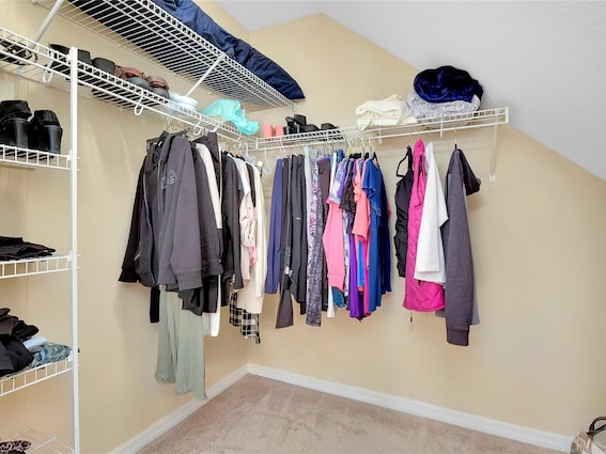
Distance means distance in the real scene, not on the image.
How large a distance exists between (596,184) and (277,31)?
2318mm

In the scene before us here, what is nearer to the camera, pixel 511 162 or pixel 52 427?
pixel 52 427

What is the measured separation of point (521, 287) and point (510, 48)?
50.6 inches

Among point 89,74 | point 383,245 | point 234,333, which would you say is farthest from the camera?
point 234,333

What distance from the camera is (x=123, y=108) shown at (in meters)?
1.74

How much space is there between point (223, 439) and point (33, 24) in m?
2.20

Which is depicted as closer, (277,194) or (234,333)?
(277,194)

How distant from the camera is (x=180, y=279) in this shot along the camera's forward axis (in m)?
1.38

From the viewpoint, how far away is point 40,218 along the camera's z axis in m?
1.40

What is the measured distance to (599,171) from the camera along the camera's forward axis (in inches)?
65.1

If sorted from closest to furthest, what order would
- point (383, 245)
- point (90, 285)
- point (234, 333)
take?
point (90, 285)
point (383, 245)
point (234, 333)

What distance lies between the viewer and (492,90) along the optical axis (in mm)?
1738

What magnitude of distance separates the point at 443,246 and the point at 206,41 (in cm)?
162

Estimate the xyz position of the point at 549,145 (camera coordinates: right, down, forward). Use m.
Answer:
(1.36, -0.45, 1.76)

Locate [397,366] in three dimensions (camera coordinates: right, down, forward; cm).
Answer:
(64, 94, 220)

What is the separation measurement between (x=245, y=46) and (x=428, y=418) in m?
2.64

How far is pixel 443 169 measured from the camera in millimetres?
2013

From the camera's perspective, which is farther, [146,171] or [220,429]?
[220,429]

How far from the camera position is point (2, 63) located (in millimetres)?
1255

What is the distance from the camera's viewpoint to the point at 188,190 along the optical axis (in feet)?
4.80

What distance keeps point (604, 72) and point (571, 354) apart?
1.47m

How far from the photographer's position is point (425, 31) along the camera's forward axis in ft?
5.56

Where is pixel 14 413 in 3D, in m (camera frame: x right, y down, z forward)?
(-1.12, 0.73, 1.34)
